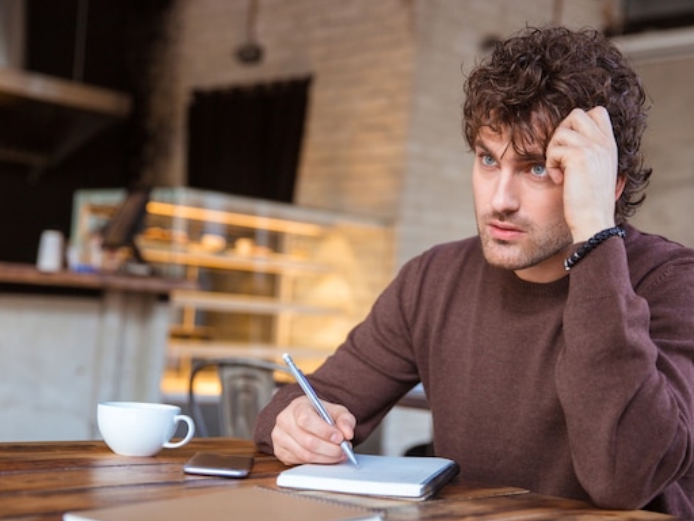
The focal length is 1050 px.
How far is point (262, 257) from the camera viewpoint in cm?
616

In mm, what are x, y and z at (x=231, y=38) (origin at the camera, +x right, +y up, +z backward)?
(-917, 1754, -8327)

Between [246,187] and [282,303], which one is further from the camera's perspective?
[246,187]

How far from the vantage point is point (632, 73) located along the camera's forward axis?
1.72m

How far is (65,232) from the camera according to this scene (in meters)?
9.33

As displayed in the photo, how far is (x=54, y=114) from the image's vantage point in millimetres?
8365

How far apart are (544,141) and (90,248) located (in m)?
3.99

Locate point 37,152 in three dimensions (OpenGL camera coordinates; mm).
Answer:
(-2577, 897, -8791)

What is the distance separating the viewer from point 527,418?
1.62 metres

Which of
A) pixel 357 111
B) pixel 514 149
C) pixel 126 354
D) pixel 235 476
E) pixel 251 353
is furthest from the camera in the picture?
pixel 357 111

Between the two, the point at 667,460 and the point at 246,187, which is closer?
the point at 667,460

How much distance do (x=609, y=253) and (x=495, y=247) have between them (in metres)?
0.22

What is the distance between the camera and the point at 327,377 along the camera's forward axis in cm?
182

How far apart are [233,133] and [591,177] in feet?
21.9

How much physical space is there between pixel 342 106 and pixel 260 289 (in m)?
1.76

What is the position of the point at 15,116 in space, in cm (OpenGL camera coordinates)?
(-258, 113, -825)

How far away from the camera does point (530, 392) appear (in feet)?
5.33

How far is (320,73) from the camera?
7583mm

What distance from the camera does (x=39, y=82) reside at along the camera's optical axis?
7885 millimetres

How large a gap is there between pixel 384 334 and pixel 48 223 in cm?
781

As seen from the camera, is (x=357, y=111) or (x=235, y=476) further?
(x=357, y=111)

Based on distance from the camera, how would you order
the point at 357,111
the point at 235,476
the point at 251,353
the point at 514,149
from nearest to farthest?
the point at 235,476 < the point at 514,149 < the point at 251,353 < the point at 357,111

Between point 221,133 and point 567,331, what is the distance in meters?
6.92
